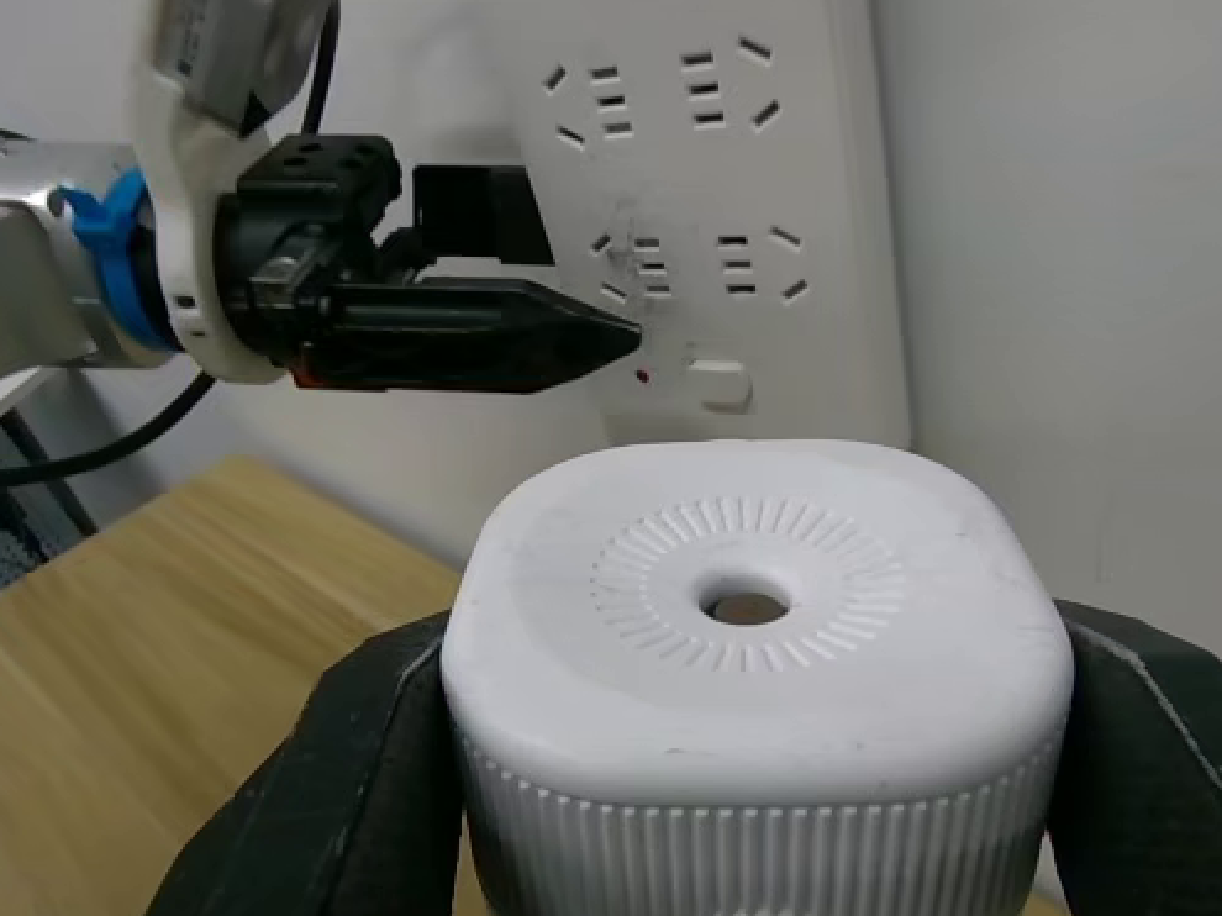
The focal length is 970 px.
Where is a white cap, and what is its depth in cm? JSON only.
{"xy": [754, 835], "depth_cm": 7.0}
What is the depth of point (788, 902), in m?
0.073
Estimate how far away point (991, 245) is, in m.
0.234
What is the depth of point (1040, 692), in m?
0.076
